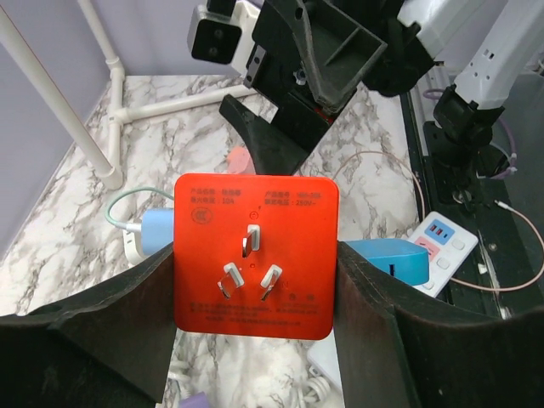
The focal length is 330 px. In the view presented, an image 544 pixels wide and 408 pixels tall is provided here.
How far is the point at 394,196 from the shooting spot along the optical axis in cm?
58.3

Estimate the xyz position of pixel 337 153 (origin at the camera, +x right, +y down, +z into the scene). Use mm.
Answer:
(123, -107, 652)

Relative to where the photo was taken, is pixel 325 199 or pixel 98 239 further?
pixel 98 239

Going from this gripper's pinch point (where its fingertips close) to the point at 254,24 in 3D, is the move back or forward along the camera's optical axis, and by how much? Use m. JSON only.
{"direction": "forward", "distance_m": 0.147}

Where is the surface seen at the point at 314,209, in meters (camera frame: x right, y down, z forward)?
(0.014, 0.001, 0.117)

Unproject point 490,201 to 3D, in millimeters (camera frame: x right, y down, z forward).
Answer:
(366, -12, 559)

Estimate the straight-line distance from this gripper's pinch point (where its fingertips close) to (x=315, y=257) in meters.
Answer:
0.037

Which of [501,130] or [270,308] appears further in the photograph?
[501,130]

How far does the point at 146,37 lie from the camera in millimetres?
799

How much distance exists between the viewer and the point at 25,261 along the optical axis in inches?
22.36

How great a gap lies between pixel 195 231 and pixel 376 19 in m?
0.291

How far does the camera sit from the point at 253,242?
0.118 meters

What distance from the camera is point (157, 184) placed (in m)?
0.642

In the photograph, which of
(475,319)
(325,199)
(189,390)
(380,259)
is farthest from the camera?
(189,390)

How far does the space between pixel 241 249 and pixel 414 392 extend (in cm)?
7.1

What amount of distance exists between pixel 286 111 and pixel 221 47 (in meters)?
0.086

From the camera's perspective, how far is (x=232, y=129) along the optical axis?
0.713m

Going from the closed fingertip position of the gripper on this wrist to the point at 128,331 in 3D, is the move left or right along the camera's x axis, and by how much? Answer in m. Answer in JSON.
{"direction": "left", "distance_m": 0.032}

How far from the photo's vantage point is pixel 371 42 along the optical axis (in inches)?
9.42

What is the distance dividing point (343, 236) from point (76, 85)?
0.680 meters

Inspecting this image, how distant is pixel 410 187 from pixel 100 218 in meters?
0.564

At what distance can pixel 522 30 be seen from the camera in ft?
1.330

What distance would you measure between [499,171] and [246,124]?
51.5 centimetres

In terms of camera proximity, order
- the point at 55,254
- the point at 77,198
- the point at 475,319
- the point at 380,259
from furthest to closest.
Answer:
the point at 77,198
the point at 55,254
the point at 380,259
the point at 475,319

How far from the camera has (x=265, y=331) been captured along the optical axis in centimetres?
12.2

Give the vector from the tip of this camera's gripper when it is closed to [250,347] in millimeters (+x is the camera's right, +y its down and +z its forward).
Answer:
(-27, 174, 311)

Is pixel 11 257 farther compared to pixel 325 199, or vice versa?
pixel 11 257
